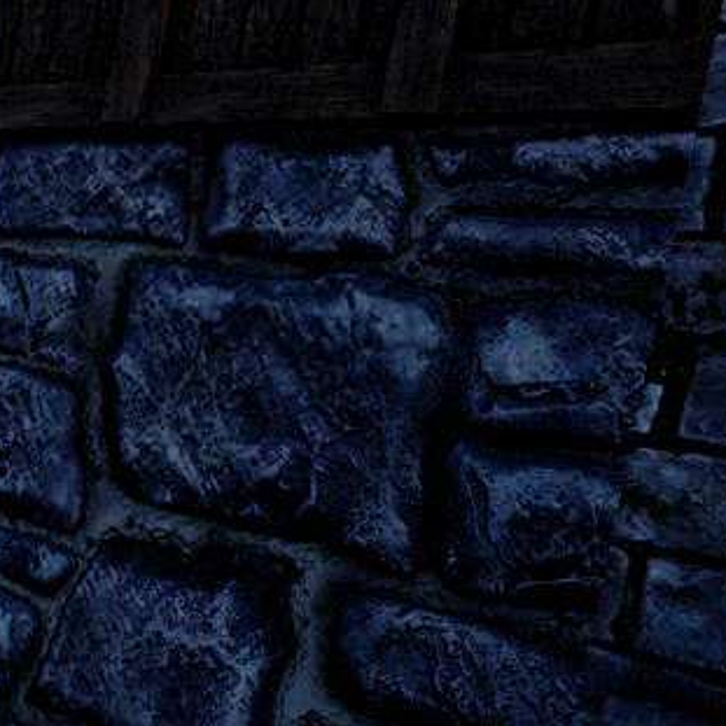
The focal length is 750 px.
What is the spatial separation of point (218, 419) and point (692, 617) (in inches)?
55.1

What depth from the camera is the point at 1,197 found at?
2785 millimetres

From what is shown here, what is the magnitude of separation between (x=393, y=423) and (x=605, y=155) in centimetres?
85

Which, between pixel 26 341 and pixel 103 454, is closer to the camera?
pixel 103 454

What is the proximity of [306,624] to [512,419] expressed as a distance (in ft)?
2.65

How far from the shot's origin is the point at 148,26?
253 cm

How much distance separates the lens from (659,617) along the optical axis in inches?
54.7

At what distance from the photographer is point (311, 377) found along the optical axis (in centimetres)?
222

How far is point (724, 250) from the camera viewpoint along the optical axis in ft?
4.82

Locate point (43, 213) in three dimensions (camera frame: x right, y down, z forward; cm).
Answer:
(-121, -56, 269)

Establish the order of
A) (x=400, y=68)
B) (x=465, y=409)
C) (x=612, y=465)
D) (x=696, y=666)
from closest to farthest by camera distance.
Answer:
(x=696, y=666) → (x=612, y=465) → (x=465, y=409) → (x=400, y=68)

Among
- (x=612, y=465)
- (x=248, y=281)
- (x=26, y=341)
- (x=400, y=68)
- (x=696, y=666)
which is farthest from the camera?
(x=26, y=341)

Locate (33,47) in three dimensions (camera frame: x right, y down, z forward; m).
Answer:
(-1.26, -1.19, 2.78)

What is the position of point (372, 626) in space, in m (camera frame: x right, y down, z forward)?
(0.02, 0.73, 2.03)

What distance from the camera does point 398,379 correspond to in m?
2.13

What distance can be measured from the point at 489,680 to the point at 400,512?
18.7 inches

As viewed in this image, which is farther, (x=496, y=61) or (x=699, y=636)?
(x=496, y=61)

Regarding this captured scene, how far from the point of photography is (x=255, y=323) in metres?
2.31

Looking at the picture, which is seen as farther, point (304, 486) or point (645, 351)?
point (304, 486)

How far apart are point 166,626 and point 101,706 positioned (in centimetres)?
38

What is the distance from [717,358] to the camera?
1.44m

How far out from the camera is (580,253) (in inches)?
79.9

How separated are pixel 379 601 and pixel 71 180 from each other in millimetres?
1844
